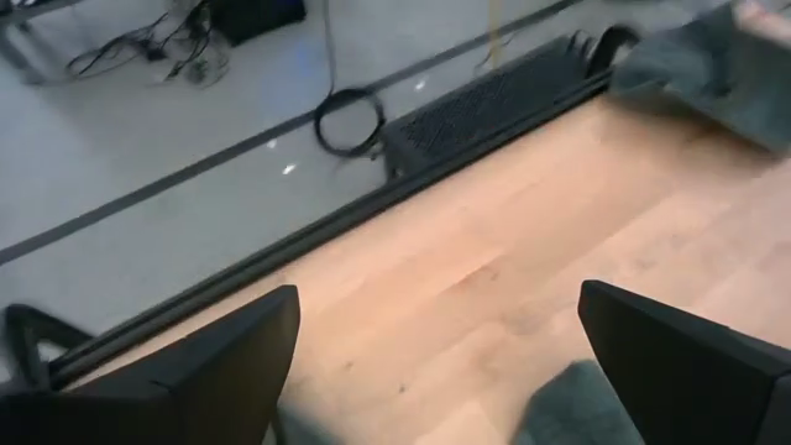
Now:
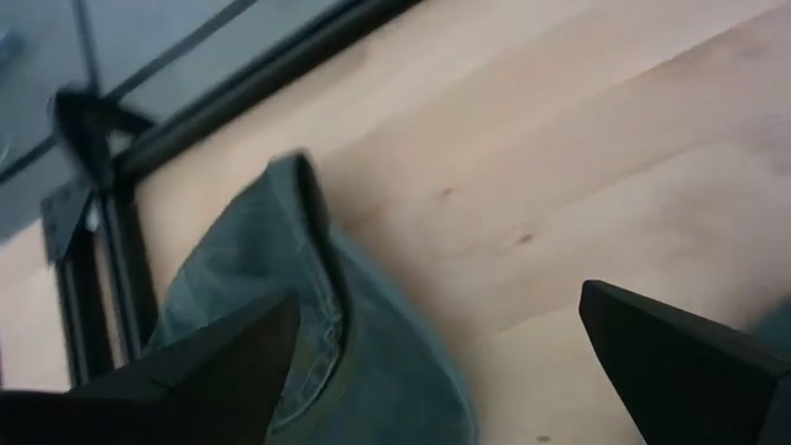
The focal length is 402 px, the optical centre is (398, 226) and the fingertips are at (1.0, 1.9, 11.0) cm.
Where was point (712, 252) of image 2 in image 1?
[501, 381]
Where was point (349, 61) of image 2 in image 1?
[273, 281]
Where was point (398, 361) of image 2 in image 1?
out of view
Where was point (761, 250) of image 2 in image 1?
[522, 376]
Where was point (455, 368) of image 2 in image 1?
out of view
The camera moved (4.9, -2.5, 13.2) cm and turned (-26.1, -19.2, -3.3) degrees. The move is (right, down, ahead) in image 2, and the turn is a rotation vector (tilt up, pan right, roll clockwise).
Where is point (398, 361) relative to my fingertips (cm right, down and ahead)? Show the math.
Match in image 1: out of view, so can't triangulate
Estimated depth ≈ 21.0 cm
Right of the camera = (x - centre x) * depth / focal length = (398 - 398) * 21.0 / 402 = 0.0 cm
Down from the camera = (y - centre y) * depth / focal length = (361 - 226) * 21.0 / 402 = 7.1 cm
From the fingertips = (right, down, depth) - fingertips = (0.0, 7.1, 21.0) - (1.0, 1.9, 11.0) = (-1.0, 5.2, 10.0) cm
Would closing now pinch that exact spot? no
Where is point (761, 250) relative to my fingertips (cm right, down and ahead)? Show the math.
Match in image 1: (522, 376)
Lens distortion: too large to triangulate
Estimated depth ≈ 17.4 cm
Right of the camera ≈ 16.0 cm
Down from the camera ≈ 1.0 cm
From the fingertips = (right, down, depth) - fingertips = (16.0, 1.0, 17.4) - (1.0, 1.9, 11.0) = (15.0, -0.9, 6.4) cm
Would closing now pinch that exact spot? no
